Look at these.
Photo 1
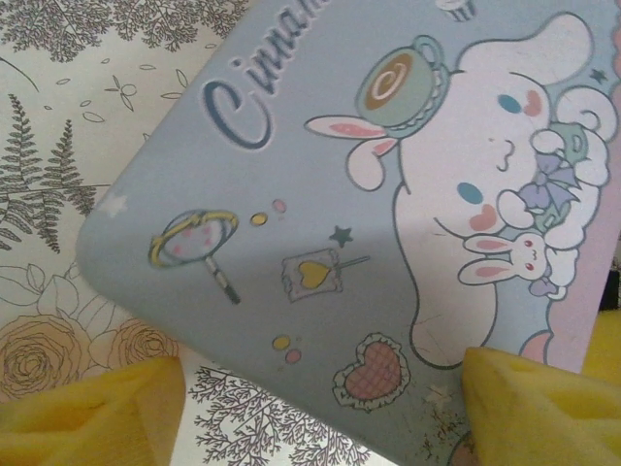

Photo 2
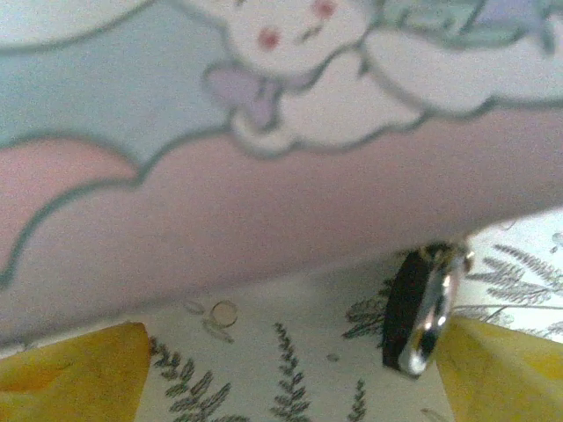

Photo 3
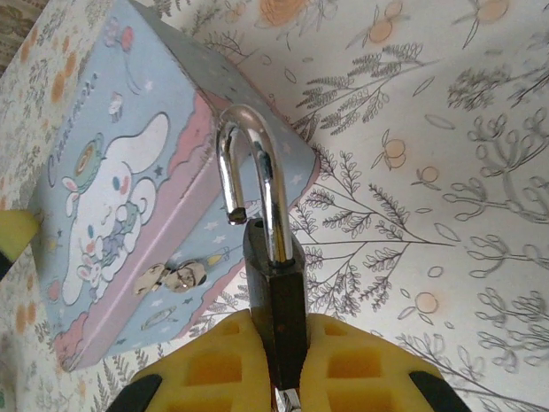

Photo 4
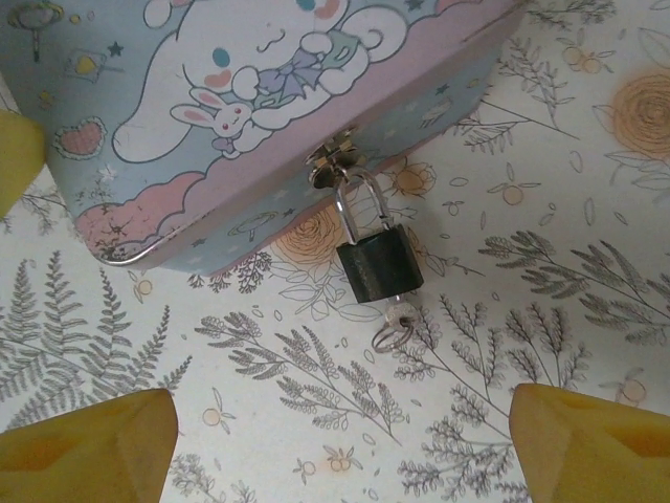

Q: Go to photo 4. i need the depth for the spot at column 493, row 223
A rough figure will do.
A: The spot at column 493, row 223 sits about 0.19 metres away.
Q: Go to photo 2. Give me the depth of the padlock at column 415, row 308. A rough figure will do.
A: Looks like 0.08 metres.
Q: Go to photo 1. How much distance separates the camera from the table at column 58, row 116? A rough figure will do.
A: It's 0.17 metres away.
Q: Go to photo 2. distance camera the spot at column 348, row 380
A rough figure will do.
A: 0.10 metres from the camera.
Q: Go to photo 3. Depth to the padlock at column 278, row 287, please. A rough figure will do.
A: Maybe 0.07 metres.
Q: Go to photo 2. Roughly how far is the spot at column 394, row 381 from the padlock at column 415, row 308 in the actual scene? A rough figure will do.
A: 0.03 metres
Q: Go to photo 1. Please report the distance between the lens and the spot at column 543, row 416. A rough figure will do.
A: Depth: 0.06 metres.
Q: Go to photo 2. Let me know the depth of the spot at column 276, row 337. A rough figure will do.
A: Close to 0.10 metres.
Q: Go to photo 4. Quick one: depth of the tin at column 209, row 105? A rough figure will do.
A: Maybe 0.14 metres.
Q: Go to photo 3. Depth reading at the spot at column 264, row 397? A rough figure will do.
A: Somewhere near 0.06 metres.
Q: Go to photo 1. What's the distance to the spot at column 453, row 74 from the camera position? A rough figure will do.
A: The camera is 0.11 metres from the spot at column 453, row 74.
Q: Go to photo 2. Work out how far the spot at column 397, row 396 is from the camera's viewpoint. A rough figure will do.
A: 0.10 metres from the camera.
